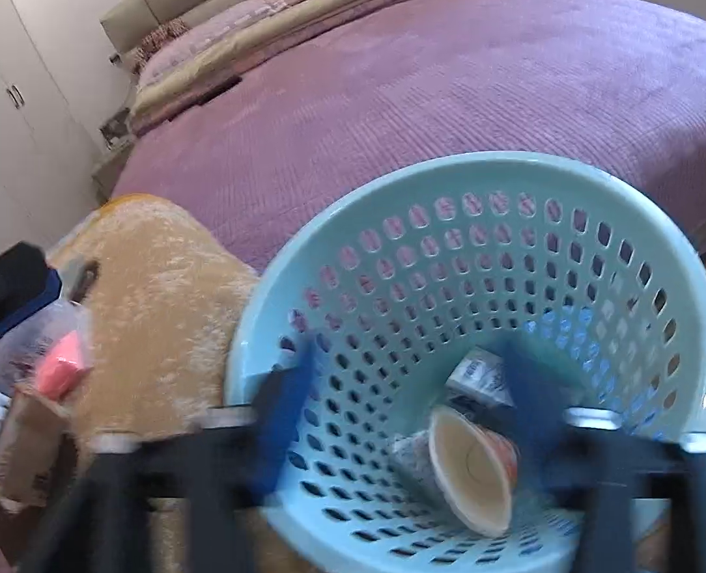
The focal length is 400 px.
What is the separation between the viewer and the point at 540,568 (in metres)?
0.112

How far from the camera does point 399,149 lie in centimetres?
60.1

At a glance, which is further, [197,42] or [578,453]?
[197,42]

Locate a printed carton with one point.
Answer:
(479, 375)

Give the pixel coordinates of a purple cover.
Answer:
(479, 69)

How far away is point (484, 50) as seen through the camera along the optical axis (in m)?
0.738

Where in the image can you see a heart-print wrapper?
(413, 456)

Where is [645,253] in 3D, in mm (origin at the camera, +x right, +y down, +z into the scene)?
(166, -15, 186)

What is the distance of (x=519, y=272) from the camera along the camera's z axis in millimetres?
304

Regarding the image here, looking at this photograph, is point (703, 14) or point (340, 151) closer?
point (340, 151)

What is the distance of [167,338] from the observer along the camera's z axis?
0.778ft

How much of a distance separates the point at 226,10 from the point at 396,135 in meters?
1.495

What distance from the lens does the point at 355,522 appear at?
0.614 feet

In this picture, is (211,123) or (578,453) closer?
(578,453)

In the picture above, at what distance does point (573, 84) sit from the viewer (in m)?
0.546

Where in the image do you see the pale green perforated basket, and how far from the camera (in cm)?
(479, 239), 29.7 cm

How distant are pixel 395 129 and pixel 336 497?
23.22 inches

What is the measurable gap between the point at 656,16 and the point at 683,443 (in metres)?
1.118

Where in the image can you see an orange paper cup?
[472, 466]

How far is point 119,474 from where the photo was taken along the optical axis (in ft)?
0.206

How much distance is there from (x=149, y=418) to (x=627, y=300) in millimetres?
305

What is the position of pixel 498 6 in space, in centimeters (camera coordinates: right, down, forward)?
(40.8, -83.0, 92.0)
